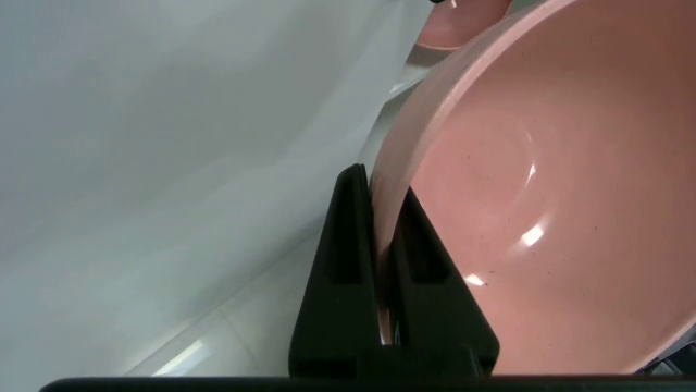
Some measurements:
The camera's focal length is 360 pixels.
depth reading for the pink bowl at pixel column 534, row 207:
154 mm
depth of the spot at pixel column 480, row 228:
152 mm
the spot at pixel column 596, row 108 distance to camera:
137 mm
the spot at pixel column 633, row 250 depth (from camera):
143 mm
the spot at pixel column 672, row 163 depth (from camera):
132 mm
